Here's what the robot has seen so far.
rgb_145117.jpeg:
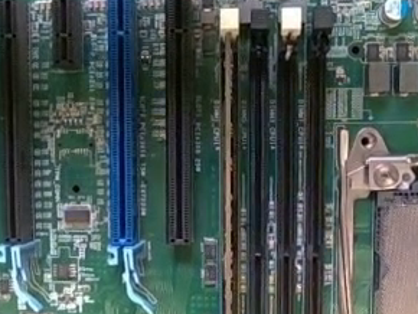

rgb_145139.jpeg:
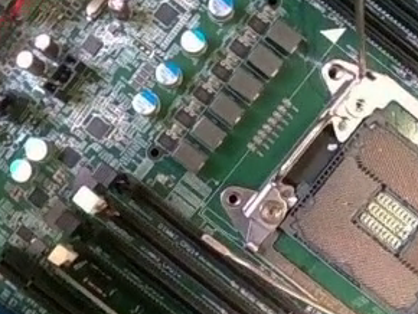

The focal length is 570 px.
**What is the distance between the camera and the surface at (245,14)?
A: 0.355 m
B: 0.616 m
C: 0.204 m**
C

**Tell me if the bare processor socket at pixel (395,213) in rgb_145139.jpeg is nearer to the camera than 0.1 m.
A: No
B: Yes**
A

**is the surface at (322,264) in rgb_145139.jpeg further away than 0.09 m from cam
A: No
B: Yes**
B

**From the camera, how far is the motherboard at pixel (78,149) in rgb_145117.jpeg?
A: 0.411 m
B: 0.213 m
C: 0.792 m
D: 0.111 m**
B

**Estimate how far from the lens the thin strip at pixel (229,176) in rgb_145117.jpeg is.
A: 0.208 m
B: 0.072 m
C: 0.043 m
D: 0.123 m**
A

